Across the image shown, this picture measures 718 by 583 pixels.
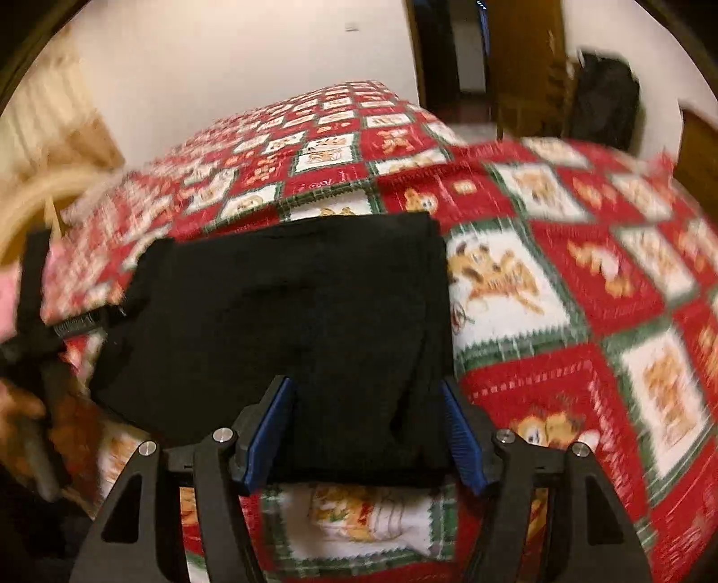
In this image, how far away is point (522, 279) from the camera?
5.20 inches

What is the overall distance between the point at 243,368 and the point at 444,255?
120 mm

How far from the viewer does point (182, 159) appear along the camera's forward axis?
67.5cm

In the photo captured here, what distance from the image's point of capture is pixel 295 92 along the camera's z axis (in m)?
1.60

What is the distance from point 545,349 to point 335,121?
542 mm

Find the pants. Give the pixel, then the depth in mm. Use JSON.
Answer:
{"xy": [296, 314], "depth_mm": 138}

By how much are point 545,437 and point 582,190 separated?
0.25m

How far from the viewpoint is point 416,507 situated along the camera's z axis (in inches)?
3.74

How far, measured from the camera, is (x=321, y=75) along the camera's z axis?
153.9 cm

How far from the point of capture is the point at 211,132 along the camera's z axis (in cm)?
96.7

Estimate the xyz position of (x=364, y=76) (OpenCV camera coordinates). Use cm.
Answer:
(2.0, -182.9, 159.7)

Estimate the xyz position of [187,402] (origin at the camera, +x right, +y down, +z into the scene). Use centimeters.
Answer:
(-9.5, 5.1, 12.3)

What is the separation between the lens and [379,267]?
0.14 m

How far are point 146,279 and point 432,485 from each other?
260mm

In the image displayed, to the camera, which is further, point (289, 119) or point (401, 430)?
point (289, 119)

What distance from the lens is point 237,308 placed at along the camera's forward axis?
147 mm

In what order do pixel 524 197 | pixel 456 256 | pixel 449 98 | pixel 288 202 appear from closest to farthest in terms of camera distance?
1. pixel 456 256
2. pixel 524 197
3. pixel 288 202
4. pixel 449 98
